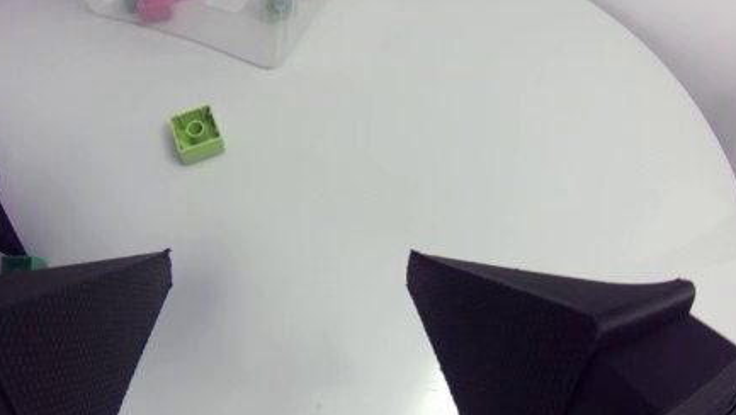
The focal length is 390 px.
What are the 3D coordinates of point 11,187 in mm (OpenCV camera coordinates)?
(-280, -6, 210)

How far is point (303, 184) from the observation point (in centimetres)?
26.7

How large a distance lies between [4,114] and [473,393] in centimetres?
39.9

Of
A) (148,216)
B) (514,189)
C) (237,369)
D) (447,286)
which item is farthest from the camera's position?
(514,189)

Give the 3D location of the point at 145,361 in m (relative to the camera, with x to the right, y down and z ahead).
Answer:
(-0.134, 0.102, 0.201)

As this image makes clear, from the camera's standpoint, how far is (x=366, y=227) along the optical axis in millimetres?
265

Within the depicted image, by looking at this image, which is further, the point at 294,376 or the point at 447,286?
the point at 294,376

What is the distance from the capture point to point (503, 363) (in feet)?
0.221

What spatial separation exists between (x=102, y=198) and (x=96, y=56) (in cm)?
14.9

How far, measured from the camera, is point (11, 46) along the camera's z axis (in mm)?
251

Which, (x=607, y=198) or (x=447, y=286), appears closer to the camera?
(x=447, y=286)

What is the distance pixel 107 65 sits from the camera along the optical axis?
0.880ft

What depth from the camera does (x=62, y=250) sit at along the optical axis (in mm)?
209

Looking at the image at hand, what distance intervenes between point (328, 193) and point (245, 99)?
101 millimetres

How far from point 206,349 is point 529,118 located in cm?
32.7

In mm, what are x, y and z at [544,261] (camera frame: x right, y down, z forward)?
(142, 45, 285)

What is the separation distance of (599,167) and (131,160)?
0.416 metres

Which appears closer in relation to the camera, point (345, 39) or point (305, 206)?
point (305, 206)

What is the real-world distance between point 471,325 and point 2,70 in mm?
447

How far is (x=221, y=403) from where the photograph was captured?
0.204 metres

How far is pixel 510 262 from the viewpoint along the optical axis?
27.9cm

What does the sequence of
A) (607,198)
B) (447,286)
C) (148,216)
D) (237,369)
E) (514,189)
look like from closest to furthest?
(447,286)
(237,369)
(148,216)
(514,189)
(607,198)

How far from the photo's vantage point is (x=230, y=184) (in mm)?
255
